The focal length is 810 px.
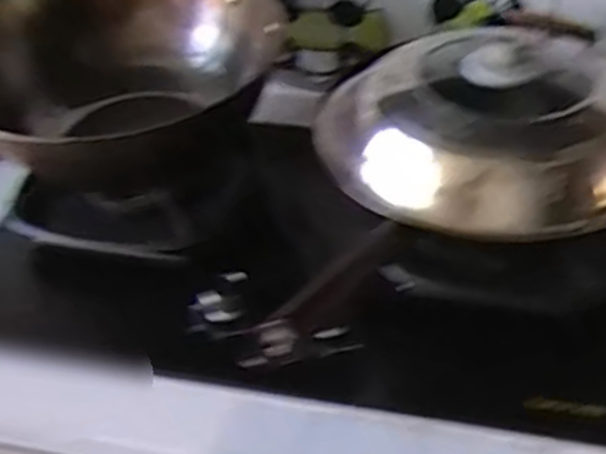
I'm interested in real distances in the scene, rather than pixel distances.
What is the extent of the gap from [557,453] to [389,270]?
0.233 m

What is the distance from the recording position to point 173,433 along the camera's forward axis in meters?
0.729

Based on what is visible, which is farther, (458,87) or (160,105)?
(160,105)

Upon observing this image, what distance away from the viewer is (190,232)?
875 millimetres

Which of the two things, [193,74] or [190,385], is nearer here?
[190,385]

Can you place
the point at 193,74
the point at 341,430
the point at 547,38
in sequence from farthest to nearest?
1. the point at 193,74
2. the point at 547,38
3. the point at 341,430

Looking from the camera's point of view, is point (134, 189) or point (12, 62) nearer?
point (134, 189)

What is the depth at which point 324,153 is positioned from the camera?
0.749 meters

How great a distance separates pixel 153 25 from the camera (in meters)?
1.046

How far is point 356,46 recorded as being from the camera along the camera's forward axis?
1.129 meters

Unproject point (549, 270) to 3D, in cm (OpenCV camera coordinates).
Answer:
(24.2, 4.2, 77.8)

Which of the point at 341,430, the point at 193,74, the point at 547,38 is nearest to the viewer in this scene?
the point at 341,430

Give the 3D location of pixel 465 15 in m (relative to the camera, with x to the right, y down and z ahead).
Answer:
(0.204, -0.264, 1.013)

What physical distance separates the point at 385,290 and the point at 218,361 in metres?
0.186

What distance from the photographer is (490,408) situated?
30.71 inches

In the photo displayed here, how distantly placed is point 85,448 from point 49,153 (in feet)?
0.967

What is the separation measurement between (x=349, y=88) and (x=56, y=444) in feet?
1.481

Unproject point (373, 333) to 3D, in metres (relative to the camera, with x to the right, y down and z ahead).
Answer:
(0.070, 0.106, 0.793)

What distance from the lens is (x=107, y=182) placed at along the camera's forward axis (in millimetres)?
881

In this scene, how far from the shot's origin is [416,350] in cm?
79.6

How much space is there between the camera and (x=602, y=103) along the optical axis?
67.7 centimetres

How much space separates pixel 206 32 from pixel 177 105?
0.101m

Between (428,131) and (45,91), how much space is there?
564mm
